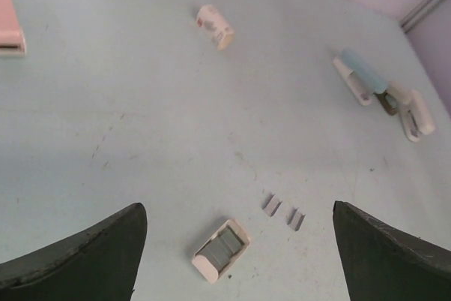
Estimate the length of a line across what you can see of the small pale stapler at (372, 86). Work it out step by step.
Actual span ≈ 22.4 cm
Opposite edges: (334, 58), (434, 130)
Span in the image = √((434 - 334)² + (130 - 58)²) = 123 px
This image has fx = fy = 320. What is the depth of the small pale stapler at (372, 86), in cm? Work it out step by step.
Distance = focal length × actual span / span in the image = 320 × 22.4 / 123 = 58.3 cm
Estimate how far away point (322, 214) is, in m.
0.411
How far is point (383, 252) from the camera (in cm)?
9.7
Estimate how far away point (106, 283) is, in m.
0.106
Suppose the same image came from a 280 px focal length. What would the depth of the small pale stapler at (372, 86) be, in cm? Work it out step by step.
Distance = focal length × actual span / span in the image = 280 × 22.4 / 123 = 51.0 cm
